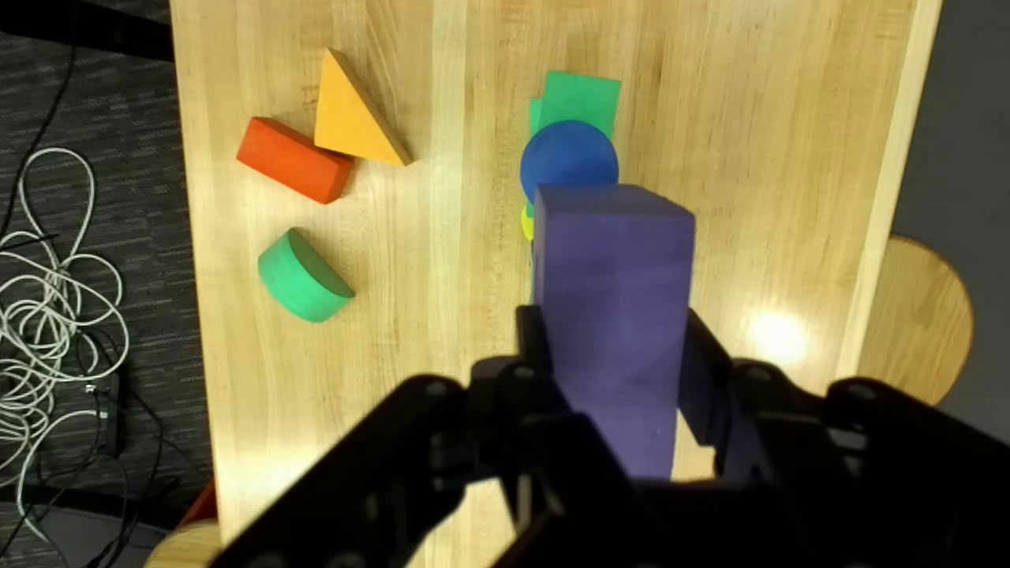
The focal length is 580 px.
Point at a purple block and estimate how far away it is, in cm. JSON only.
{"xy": [615, 233], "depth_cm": 15.1}
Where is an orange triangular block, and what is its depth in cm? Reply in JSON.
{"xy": [352, 127], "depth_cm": 44.2}
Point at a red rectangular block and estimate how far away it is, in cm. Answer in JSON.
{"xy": [278, 151], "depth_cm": 44.5}
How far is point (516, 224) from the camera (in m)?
0.499
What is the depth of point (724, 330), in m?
0.530
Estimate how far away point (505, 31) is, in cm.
45.9
